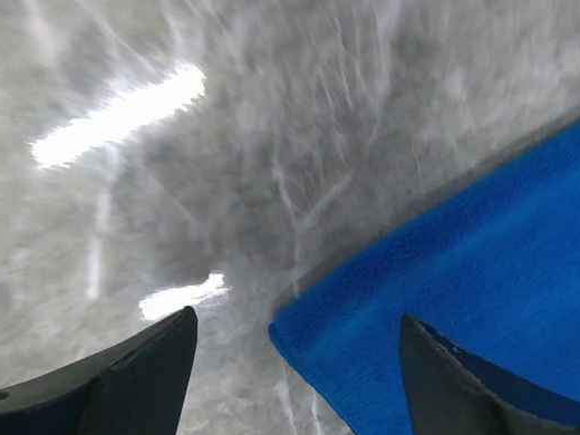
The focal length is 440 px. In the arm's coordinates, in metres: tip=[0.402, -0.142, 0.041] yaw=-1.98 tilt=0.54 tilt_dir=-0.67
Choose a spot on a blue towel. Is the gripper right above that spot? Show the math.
Blue towel: pixel (540, 268)
Where the gripper would land: (288, 287)
Gap right in the image: about 0.106 m
Gap up in the image: about 0.006 m
Image right, in the arm's axes = (cos(yaw), sin(yaw)) = (cos(-1.98), sin(-1.98)) = (-0.398, -0.917)
Image up, in the arm's axes = (-sin(yaw), cos(yaw)) = (0.917, -0.398)
Move = gap right * image right + gap up * image up = 0.106 * (-0.398, -0.917) + 0.006 * (0.917, -0.398) = (-0.037, -0.100) m
Goal = tip + move = (0.402, -0.142) + (-0.037, -0.100) = (0.365, -0.242) m
Distance to move = sqrt((-0.037)^2 + (-0.100)^2) = 0.107 m
Lined up (within 0.02 m)? 0.107 >= 0.02, so no
